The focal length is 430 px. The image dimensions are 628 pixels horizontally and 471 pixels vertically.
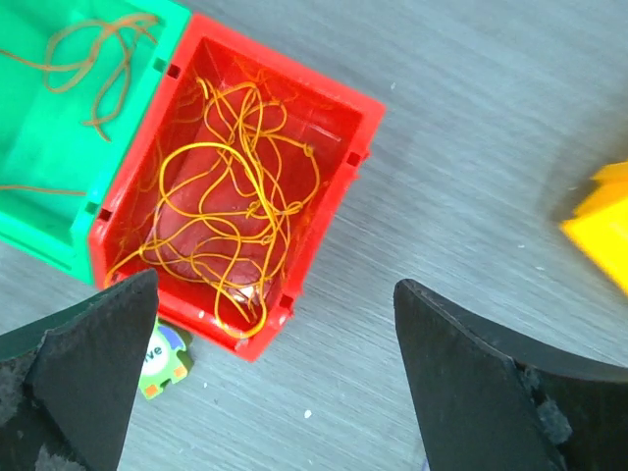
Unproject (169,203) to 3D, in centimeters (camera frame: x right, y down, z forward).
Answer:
(-9.8, -2.2, 28.1)

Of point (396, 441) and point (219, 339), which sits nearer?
point (219, 339)

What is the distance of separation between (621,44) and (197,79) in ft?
1.023

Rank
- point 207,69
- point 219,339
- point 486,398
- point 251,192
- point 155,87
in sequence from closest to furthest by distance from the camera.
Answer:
1. point 486,398
2. point 155,87
3. point 207,69
4. point 219,339
5. point 251,192

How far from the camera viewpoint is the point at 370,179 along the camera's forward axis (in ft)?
1.049

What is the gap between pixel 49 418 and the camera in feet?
0.258

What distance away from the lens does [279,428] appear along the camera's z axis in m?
0.320

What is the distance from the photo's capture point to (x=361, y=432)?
0.325 metres

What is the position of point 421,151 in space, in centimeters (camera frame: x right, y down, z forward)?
(7.9, -6.2, 32.2)

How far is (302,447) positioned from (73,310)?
268 millimetres

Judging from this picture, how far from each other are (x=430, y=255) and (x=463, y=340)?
235 mm

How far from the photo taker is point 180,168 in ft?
0.999

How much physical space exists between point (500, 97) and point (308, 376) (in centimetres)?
25.3

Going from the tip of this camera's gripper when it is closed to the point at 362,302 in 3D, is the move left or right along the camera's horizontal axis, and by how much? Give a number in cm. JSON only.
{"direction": "right", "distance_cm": 5.0}

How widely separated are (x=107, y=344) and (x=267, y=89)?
8.32 inches

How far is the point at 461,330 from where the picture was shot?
0.098 metres

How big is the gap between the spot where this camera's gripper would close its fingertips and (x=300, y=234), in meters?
0.109

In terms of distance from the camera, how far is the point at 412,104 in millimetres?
320

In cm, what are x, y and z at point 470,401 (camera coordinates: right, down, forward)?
(3.3, 3.6, 9.3)

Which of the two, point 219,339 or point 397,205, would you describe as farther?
point 397,205

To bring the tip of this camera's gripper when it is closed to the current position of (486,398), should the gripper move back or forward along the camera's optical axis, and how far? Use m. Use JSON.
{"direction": "back", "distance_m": 0.063}

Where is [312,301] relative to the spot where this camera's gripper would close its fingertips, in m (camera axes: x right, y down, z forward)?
(0.013, 0.032, 0.171)

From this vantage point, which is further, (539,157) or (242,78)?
(539,157)

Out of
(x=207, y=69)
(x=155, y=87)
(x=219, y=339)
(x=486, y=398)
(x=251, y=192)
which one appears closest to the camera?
(x=486, y=398)

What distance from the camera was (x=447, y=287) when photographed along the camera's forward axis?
327 millimetres

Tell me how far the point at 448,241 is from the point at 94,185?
246mm

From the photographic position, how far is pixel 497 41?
324mm
